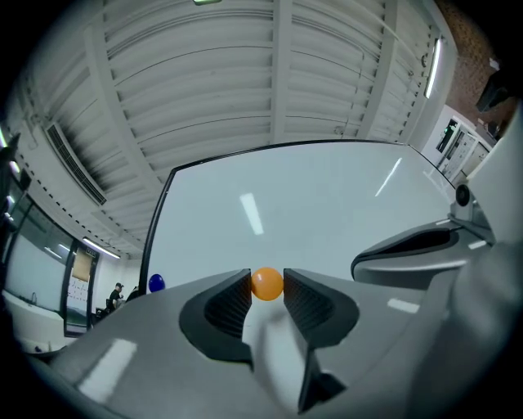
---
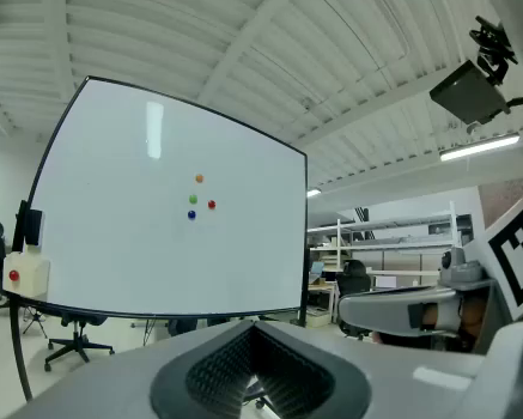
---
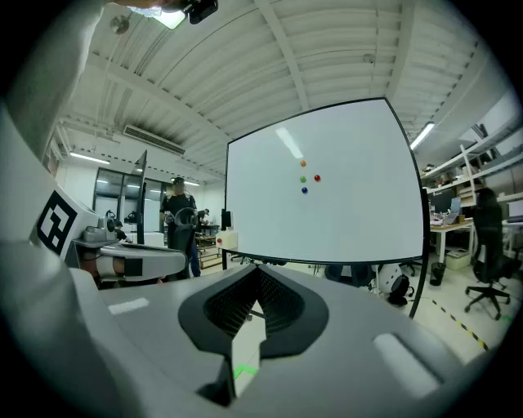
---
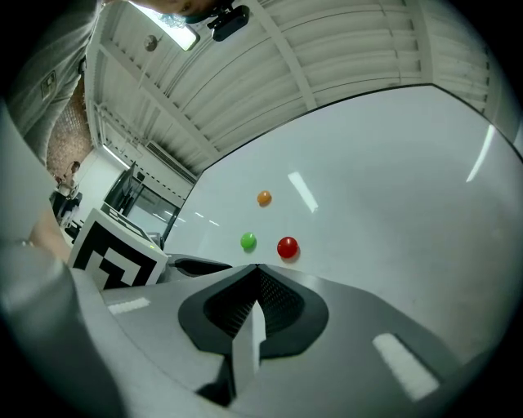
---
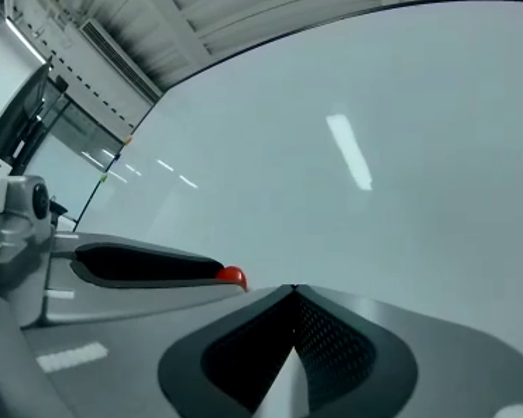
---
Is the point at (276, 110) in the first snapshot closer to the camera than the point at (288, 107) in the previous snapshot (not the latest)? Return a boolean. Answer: True
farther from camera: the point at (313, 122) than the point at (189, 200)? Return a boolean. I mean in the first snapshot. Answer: True
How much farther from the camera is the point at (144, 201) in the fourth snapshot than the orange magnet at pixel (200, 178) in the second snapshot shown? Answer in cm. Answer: 261.4 centimeters.
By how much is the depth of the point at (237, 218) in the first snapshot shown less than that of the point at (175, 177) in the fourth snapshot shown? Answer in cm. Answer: 224.5 centimeters.
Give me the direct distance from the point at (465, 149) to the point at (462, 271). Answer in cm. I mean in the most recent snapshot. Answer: 8.4 centimeters.
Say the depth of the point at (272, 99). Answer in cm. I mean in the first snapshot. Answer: 101.2 centimeters.
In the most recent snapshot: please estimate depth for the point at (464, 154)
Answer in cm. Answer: 10.1 centimeters.
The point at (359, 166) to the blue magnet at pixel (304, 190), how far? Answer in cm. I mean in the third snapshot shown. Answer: 30.9 centimeters.
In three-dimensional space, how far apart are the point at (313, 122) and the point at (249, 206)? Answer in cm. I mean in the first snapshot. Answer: 170.6 centimeters.
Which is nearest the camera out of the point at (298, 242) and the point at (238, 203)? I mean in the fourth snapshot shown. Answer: The point at (298, 242).
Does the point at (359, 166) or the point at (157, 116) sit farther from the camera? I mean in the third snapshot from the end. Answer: The point at (157, 116).
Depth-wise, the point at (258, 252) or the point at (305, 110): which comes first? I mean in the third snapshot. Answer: The point at (258, 252).
